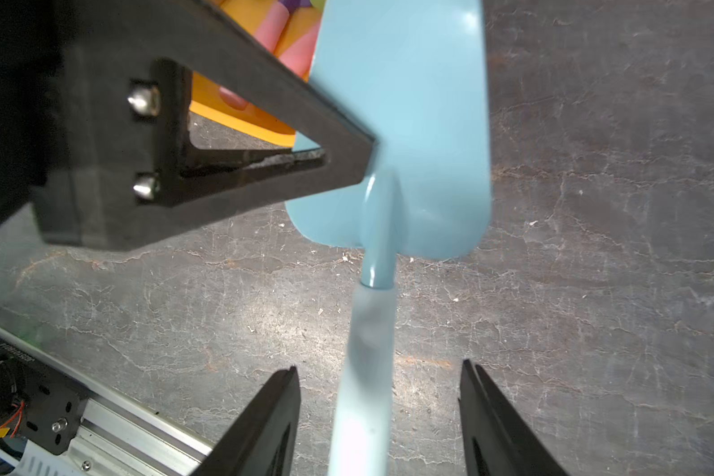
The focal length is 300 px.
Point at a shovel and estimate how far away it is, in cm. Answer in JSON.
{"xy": [399, 54], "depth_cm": 9.1}
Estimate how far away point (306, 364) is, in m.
0.30
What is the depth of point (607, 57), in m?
0.27
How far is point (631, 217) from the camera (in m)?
0.26
